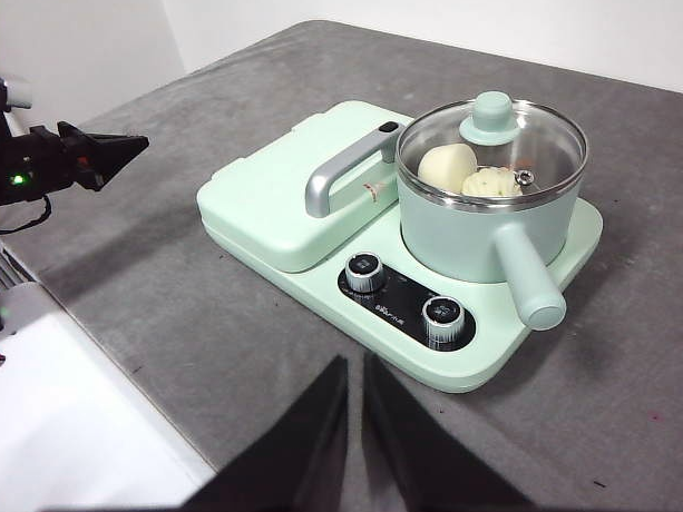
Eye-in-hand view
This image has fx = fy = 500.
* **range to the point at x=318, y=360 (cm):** 46.1
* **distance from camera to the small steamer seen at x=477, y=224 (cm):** 38.9
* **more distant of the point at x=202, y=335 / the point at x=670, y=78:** point at x=670, y=78
